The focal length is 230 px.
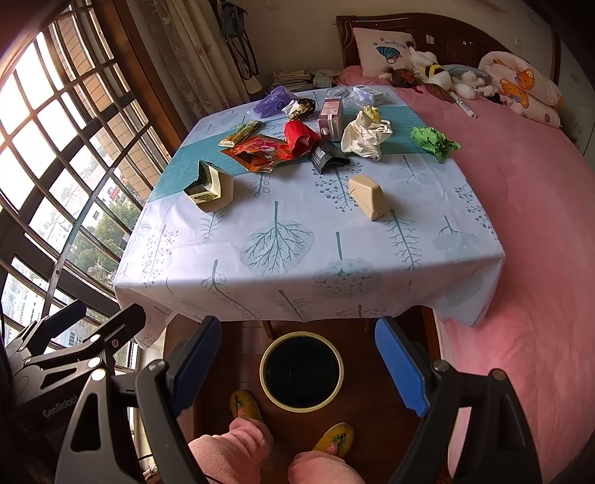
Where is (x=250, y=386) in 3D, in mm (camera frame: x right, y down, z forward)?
(-195, 530, 803)

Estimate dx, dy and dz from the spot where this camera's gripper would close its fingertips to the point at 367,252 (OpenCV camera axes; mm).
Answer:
(82, -41, 133)

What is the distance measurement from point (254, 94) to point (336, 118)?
101.7cm

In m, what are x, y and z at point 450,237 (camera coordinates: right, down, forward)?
(0.198, -0.025, 0.248)

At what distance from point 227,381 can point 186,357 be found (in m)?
0.929

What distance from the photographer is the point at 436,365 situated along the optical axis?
71mm

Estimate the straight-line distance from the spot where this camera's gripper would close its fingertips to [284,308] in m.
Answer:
0.216

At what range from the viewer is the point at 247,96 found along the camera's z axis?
1.015 metres

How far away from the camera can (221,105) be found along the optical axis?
0.918 meters

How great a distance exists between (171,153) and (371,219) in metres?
1.043

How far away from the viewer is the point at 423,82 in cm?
79.3

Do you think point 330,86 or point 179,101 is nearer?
point 179,101

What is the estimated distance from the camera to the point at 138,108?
2.088 ft

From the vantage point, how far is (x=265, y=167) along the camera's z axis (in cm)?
35.9

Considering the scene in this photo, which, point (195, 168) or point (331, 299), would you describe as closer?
point (331, 299)

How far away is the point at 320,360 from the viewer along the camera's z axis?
0.770 meters

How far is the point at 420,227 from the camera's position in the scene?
26.5cm

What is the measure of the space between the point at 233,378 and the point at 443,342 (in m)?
0.796

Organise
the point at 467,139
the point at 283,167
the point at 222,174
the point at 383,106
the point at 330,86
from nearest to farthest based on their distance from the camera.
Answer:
the point at 222,174 → the point at 283,167 → the point at 383,106 → the point at 467,139 → the point at 330,86

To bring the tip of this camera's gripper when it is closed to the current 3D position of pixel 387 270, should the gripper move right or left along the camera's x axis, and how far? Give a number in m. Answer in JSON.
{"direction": "right", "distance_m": 0.102}

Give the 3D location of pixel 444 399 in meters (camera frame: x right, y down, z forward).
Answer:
(0.050, 0.049, 0.054)

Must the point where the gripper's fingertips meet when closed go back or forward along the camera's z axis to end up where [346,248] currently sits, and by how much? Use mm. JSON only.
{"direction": "forward", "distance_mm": 143}

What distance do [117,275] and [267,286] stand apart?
0.323 metres

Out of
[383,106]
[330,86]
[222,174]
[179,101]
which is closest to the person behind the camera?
[222,174]

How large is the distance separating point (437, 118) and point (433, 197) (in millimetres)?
658

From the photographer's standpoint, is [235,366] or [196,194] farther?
[235,366]

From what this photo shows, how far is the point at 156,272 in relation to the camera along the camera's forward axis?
320mm
